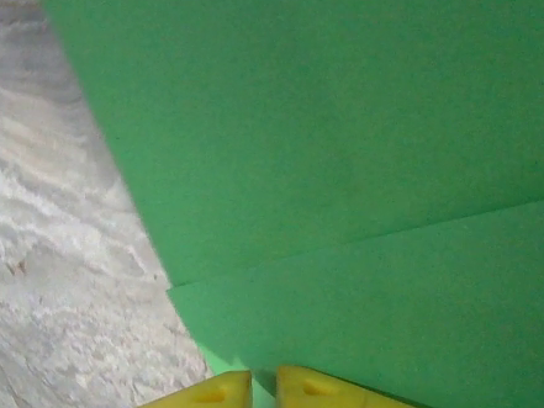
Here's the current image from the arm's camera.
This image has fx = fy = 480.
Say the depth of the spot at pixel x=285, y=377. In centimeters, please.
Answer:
The spot at pixel x=285, y=377 sits about 8.6 centimeters away.
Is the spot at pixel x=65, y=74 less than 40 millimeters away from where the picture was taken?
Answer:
nope
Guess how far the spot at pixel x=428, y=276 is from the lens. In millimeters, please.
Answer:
70 millimeters, roughly.
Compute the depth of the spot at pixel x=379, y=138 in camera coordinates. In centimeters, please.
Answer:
It's about 6.9 centimeters away.
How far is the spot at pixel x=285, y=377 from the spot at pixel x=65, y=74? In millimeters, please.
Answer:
Close to 81 millimeters.
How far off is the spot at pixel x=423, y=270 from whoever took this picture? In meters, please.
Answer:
It's roughly 0.070 meters from the lens.
